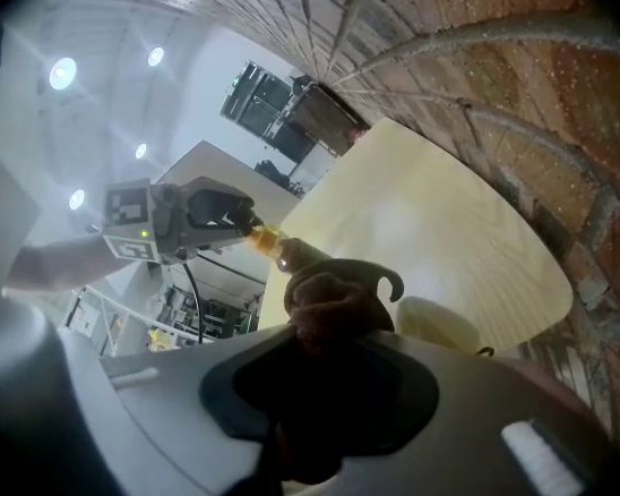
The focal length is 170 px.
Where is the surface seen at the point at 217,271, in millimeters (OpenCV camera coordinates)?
(-1388, 355, 2432)

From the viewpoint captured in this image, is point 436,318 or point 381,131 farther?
point 381,131

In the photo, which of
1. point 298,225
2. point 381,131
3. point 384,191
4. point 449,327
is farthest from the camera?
point 298,225

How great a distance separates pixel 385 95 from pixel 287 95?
4.856 metres

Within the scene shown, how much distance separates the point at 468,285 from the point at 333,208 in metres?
0.349

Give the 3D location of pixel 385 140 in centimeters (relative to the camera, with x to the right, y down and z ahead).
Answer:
(18.6, -26.9, 36.1)

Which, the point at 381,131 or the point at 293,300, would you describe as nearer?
the point at 293,300

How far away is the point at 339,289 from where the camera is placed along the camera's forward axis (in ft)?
0.316

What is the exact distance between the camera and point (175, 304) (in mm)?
3319

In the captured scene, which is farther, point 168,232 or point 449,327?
point 168,232

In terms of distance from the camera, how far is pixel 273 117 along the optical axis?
3.938 meters

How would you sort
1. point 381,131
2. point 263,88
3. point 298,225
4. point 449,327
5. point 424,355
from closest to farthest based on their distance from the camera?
point 424,355 → point 449,327 → point 381,131 → point 298,225 → point 263,88

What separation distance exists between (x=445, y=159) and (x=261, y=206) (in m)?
1.927

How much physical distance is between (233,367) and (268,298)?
0.490 meters

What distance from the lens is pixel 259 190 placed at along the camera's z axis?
1993 millimetres

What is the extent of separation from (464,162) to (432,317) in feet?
0.702

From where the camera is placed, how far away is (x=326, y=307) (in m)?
0.087

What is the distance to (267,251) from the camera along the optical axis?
22.6 cm

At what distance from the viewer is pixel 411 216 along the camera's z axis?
0.220 meters

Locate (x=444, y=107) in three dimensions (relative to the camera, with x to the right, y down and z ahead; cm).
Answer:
(13.7, -14.6, 11.4)

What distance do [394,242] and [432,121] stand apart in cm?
18.6

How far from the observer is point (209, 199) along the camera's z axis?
234 millimetres

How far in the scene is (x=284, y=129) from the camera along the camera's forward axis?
4.183 meters
